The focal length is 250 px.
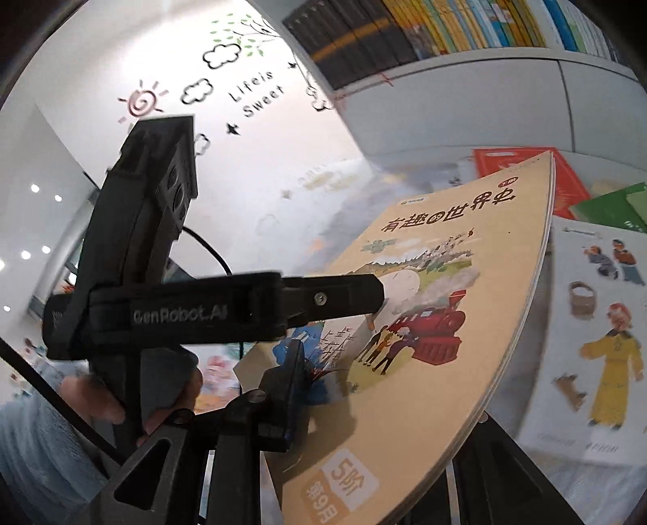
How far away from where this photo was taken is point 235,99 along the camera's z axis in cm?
124.1

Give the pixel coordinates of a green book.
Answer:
(607, 206)

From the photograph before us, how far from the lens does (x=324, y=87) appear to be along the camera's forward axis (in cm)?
44.3

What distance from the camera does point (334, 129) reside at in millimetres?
1839

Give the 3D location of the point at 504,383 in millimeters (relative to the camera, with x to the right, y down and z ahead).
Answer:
(125, 70, 130)

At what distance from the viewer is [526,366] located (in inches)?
5.02

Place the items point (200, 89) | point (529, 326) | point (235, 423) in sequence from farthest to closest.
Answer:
point (200, 89)
point (529, 326)
point (235, 423)

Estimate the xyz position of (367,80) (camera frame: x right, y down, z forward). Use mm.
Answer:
(85, -408, 375)

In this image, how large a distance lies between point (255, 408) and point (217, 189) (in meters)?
1.539

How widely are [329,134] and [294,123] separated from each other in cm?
36.0

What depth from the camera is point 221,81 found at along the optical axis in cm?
113.0

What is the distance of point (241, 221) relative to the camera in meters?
1.483

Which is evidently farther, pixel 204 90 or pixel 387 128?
pixel 204 90

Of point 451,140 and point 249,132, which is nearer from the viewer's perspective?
point 451,140

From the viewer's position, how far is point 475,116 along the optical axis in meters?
0.305

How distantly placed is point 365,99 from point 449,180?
275mm

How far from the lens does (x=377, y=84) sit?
1.220 feet

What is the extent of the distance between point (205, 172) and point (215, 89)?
0.603 m

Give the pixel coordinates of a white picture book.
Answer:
(598,323)
